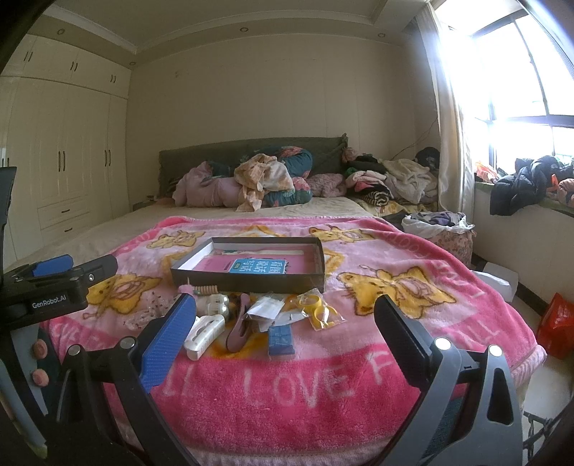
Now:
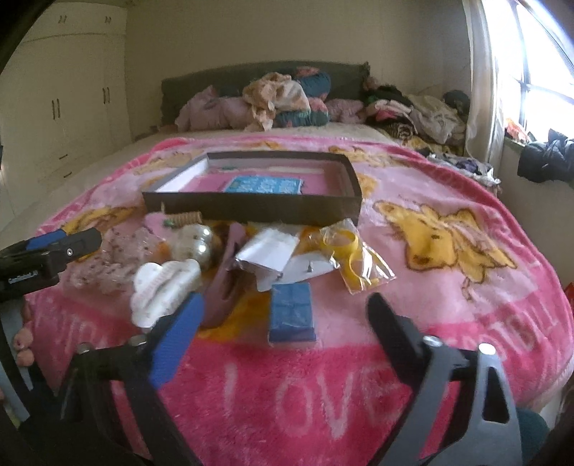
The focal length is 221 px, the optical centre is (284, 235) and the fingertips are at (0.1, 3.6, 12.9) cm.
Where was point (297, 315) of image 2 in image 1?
[283, 339]
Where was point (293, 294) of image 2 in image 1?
[281, 330]
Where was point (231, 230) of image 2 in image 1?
[242, 298]
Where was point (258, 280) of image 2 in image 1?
[260, 325]
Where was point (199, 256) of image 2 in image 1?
[222, 312]
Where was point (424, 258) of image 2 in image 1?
[369, 307]
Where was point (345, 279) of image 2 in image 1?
[312, 323]
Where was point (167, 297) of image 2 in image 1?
[206, 335]
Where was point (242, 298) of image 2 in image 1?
[251, 336]
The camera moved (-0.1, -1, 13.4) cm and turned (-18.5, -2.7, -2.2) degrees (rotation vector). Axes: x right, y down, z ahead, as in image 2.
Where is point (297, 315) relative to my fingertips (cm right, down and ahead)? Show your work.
Match in image 1: (283, 339)
Lens distortion: too large to triangulate
Estimated depth ≈ 13.5 cm
Right of the camera ≈ 0.8 cm
Down from the camera ≈ 5.1 cm
From the fingertips = (right, down, depth) - fingertips = (0.8, 5.1, 13.5) - (0.1, 3.6, 12.9) = (0.7, 1.5, 0.6) cm
Between the fingers? maybe
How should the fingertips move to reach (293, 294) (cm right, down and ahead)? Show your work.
Match in image 1: (281, 330)
Lens distortion: too large to triangulate
Estimated depth ≈ 15.1 cm
Right of the camera = (x - centre x) × depth / focal length = (293 - 284) × 15.1 / 221 = 0.6 cm
Down from the camera = (y - centre y) × depth / focal length = (294 - 235) × 15.1 / 221 = 4.0 cm
From the fingertips = (right, down, depth) - fingertips = (0.6, 4.0, 15.1) - (0.1, 3.6, 12.9) = (0.5, 0.4, 2.2) cm
Between the fingers? no
